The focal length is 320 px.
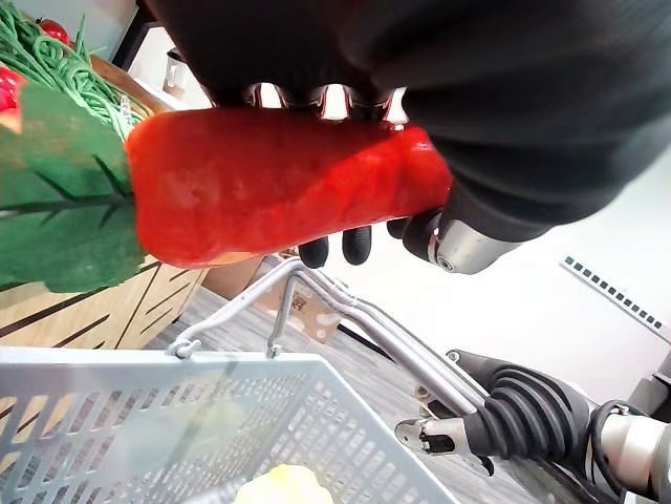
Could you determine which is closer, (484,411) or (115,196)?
(115,196)

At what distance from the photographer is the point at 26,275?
2.70 inches

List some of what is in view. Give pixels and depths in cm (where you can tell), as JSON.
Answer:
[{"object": "carrot", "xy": [283, 183], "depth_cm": 9.2}, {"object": "grey plastic basket", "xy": [211, 421]}]

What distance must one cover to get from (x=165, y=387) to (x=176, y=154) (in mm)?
217

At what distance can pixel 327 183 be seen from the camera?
10.0 centimetres

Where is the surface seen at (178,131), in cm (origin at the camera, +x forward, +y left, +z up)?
(7.7, 4.0, 3.1)

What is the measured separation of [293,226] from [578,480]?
0.233m

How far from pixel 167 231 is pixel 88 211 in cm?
1.6

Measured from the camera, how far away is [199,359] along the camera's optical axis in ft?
0.805

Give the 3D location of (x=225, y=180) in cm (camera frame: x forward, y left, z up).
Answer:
(8.1, 3.0, 2.1)

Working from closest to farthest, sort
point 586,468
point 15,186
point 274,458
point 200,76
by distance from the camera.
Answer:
point 15,186, point 200,76, point 586,468, point 274,458

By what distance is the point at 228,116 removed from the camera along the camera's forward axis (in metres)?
0.084

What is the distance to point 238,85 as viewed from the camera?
0.083m

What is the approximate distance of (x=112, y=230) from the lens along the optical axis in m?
0.075

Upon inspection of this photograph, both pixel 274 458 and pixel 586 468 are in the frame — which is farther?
pixel 274 458

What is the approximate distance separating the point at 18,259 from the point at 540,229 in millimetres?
116

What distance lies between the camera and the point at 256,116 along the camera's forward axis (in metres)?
0.090

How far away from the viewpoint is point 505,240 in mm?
91
